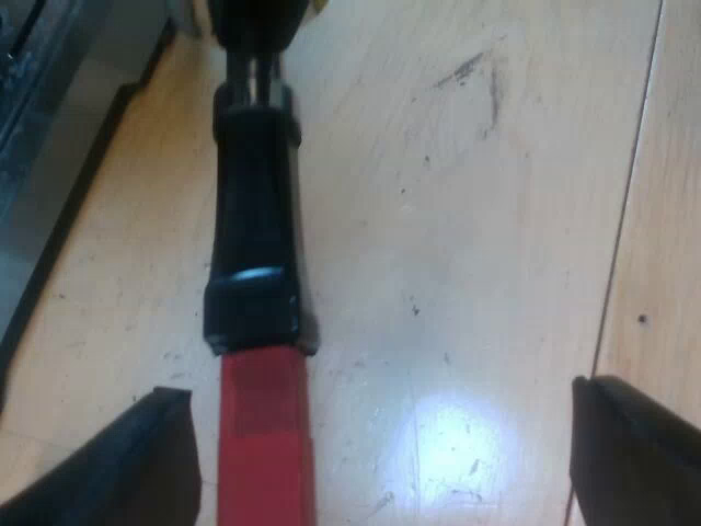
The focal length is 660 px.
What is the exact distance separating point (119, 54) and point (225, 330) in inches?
8.63

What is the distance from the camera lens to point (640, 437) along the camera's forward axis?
0.303 feet

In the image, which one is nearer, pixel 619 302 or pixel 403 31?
pixel 619 302

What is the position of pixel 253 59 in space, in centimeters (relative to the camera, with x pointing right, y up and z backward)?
(-3.0, 6.2, -18.9)

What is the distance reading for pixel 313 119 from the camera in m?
0.344

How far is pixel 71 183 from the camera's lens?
312 mm

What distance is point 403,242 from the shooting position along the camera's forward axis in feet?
1.044

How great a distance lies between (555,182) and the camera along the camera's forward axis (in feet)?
1.065

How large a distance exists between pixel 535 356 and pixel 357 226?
0.103 meters

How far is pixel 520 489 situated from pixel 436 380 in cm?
5.6

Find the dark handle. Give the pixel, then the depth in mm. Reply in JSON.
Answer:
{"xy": [254, 219], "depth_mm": 168}

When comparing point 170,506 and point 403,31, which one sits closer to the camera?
point 170,506

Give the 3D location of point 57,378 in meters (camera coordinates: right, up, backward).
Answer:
(-0.138, -0.045, -0.305)

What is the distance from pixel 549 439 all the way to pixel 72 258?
0.779 ft

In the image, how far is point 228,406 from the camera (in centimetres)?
16.1

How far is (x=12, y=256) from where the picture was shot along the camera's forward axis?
286 millimetres

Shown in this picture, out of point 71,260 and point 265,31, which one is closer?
point 265,31

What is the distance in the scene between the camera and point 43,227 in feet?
0.985
